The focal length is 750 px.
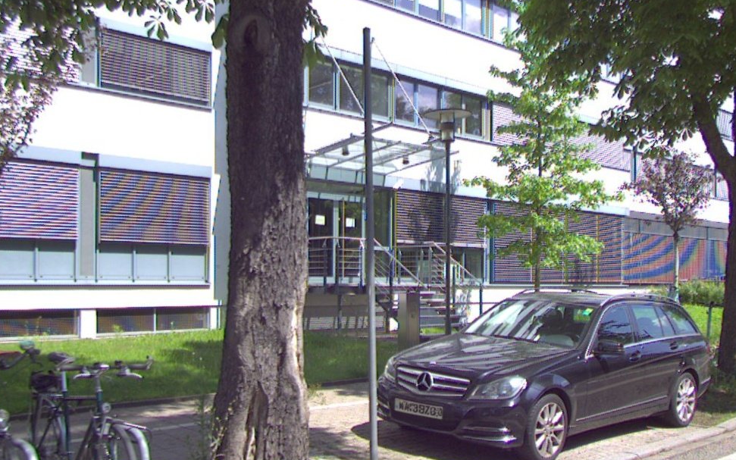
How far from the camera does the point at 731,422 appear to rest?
8.48 metres

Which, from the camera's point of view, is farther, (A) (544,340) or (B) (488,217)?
(B) (488,217)

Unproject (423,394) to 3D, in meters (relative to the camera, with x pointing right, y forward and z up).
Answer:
(0.50, 6.78, -1.44)

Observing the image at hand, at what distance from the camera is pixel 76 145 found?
16615mm

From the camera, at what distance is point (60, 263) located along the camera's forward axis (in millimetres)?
16357

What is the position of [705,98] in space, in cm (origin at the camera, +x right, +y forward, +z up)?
(474, 1097, 177)

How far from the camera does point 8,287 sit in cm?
1545

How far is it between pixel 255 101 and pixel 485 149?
18890mm

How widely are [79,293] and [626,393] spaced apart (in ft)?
41.7

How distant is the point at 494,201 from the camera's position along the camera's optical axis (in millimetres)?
23841

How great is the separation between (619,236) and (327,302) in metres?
14.4

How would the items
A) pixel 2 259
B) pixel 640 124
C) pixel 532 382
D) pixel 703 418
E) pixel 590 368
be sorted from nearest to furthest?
1. pixel 532 382
2. pixel 590 368
3. pixel 703 418
4. pixel 640 124
5. pixel 2 259

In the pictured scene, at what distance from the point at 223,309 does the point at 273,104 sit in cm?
1445

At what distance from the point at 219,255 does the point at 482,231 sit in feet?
24.5

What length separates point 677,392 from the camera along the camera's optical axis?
8.29 meters

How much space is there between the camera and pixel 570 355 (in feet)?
22.7

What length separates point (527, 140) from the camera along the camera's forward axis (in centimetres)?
2012

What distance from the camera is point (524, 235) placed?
24902 millimetres

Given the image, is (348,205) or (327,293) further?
(348,205)

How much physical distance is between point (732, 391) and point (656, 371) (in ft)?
9.51

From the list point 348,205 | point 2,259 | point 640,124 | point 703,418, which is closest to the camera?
point 703,418

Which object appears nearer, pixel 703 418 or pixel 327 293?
pixel 703 418

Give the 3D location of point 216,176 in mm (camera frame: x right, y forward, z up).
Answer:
(-3838, 19011, 1279)
